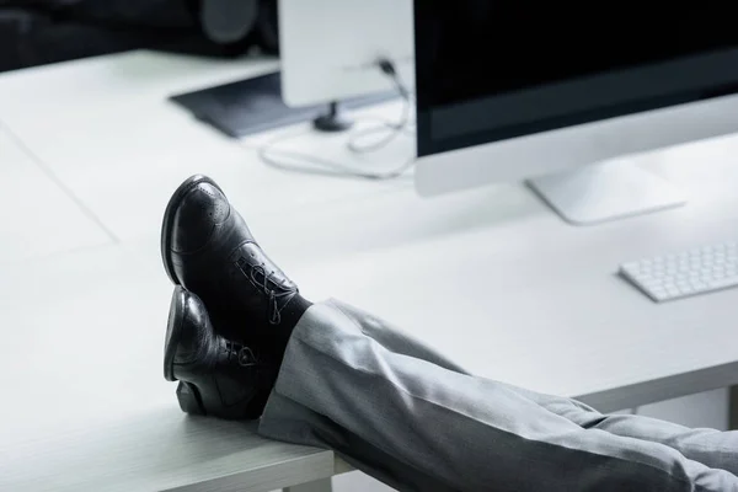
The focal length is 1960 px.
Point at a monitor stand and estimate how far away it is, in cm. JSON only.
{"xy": [605, 192], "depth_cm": 310.0}
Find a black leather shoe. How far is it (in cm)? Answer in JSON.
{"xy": [226, 266], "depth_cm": 260.5}
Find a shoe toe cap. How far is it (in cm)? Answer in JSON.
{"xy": [198, 217], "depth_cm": 260.9}
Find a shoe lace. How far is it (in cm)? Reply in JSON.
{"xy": [271, 292], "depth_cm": 259.9}
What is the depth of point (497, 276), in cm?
287.9
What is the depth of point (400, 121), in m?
3.483
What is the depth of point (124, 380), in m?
2.659
